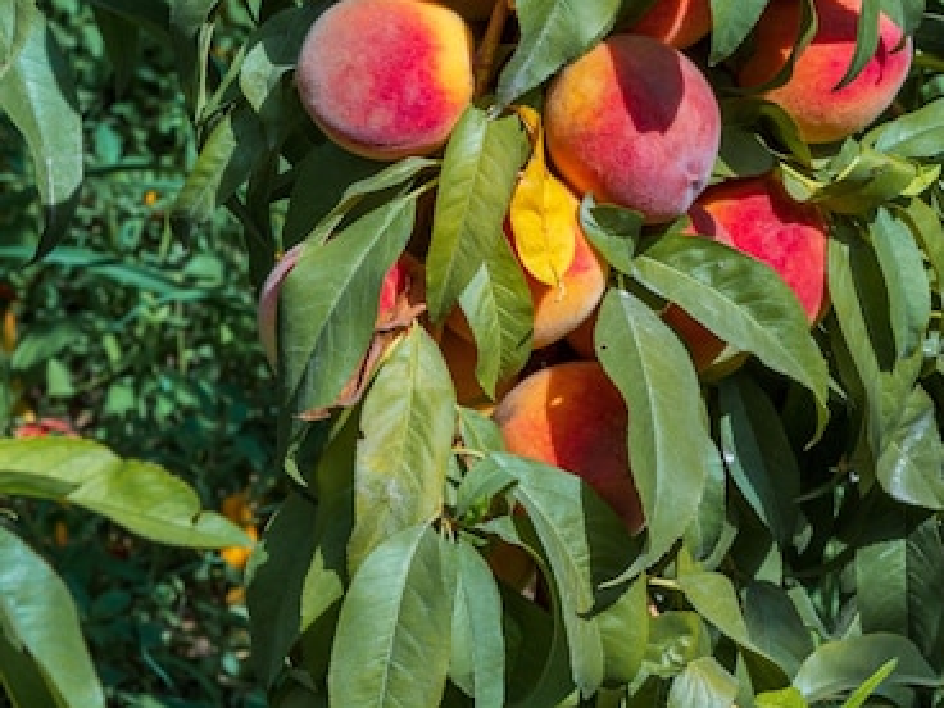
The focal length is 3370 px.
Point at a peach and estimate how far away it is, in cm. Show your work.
Position in the image: (765, 242)
Opposite edges: (696, 365), (788, 196)
Span in the image = √((788 - 696)² + (365 - 196)²) = 192 px
Real span ≈ 7.7 cm
Distance = focal length · real span / span in the image = 3370 · 7.7 / 192 = 135.2 cm
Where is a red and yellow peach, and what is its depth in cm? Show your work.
Position in the image: (386, 73)
Opposite edges: (296, 75), (470, 73)
Span in the image = √((470 - 296)² + (75 - 73)²) = 174 px
Real span ≈ 6.7 cm
Distance = focal length · real span / span in the image = 3370 · 6.7 / 174 = 129.8 cm
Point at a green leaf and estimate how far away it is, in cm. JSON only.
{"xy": [386, 688], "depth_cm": 122.5}
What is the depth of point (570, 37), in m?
1.255
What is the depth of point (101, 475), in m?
1.093
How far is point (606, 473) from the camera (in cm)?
132.2
